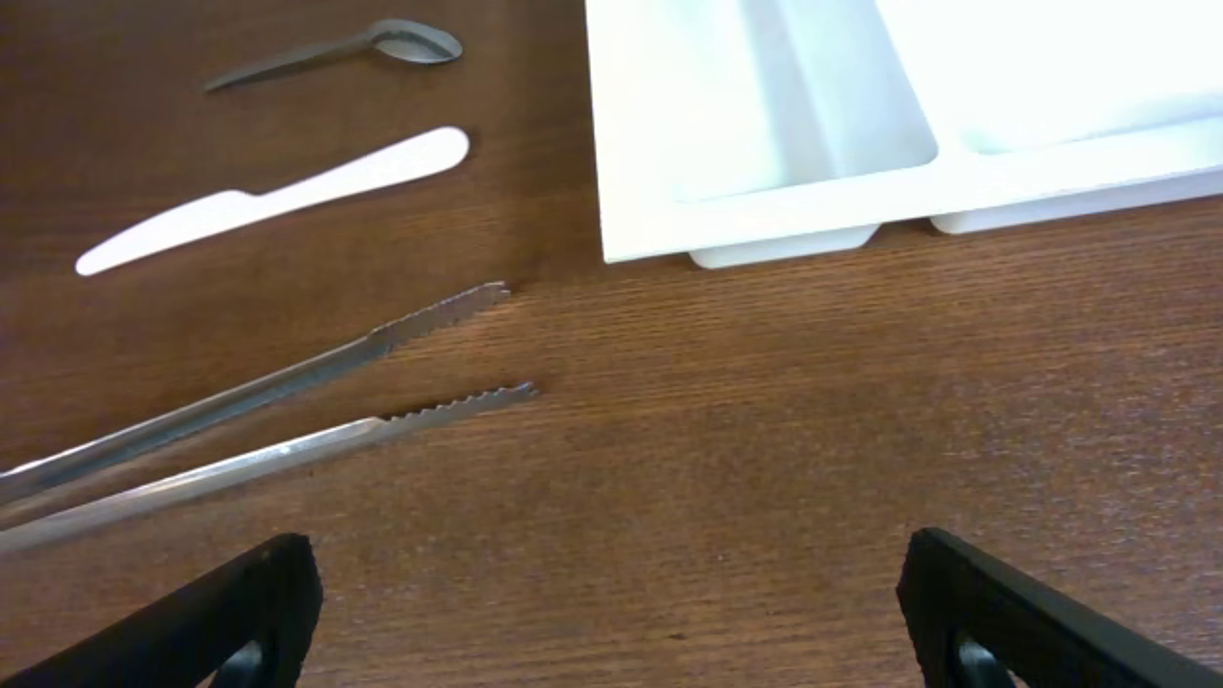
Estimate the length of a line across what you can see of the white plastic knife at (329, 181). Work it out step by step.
True size ≈ 17.4 cm
Opposite edges: (82, 255), (467, 141)
Size in the image = sqrt((467 - 82)^2 + (255 - 141)^2) = 402 px
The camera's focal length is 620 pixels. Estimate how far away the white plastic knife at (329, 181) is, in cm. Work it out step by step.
Depth = focal length * true size / size in the image = 620 * 17.4 / 402 = 26.8 cm
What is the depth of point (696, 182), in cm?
22.8
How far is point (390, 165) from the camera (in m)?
0.256
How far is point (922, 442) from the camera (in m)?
0.174
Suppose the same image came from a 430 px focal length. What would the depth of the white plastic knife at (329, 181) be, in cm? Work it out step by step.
Depth = focal length * true size / size in the image = 430 * 17.4 / 402 = 18.6 cm
